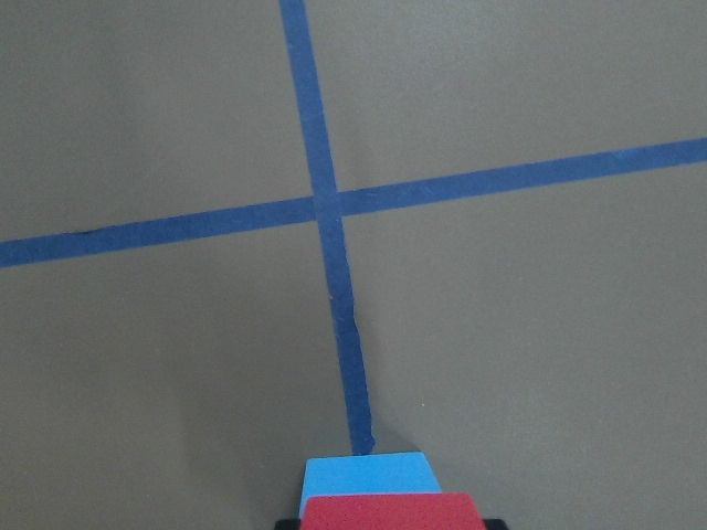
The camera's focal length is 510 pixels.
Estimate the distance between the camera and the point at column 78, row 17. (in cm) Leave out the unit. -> 19.9
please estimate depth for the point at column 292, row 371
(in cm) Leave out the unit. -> 20.7
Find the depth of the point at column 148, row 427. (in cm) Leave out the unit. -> 20.4
